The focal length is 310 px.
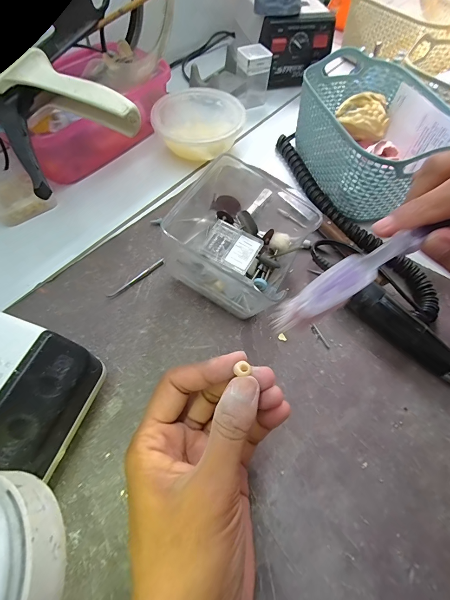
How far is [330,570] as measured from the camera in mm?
186

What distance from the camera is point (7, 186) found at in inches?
11.88

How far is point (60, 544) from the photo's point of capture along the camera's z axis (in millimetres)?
97

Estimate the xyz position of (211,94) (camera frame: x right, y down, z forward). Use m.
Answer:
(-0.017, -0.243, 0.351)

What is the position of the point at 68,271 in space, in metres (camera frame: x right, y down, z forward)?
(-0.139, -0.026, 0.274)

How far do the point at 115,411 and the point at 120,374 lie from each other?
26 mm

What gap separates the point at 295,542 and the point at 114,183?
0.345m

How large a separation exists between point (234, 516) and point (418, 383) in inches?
7.04

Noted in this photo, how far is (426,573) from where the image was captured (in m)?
0.187

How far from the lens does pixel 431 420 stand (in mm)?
227

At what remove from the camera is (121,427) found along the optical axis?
21.7 centimetres

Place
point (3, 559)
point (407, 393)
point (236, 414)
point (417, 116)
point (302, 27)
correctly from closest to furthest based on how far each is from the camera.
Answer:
point (3, 559)
point (236, 414)
point (407, 393)
point (417, 116)
point (302, 27)

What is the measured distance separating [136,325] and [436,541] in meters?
0.244

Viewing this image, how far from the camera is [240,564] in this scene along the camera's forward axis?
138mm

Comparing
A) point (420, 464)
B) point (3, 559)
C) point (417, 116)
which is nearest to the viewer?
point (3, 559)

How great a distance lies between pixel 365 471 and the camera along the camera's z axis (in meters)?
0.211

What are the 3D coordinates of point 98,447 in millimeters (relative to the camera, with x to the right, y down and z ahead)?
(-84, 96, 210)

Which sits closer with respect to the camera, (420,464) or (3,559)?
(3,559)

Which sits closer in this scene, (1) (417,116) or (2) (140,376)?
(2) (140,376)

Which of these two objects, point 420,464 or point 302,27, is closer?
point 420,464

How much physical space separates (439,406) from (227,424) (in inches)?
6.94

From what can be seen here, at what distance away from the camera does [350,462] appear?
0.213 meters

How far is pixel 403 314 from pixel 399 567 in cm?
15.8
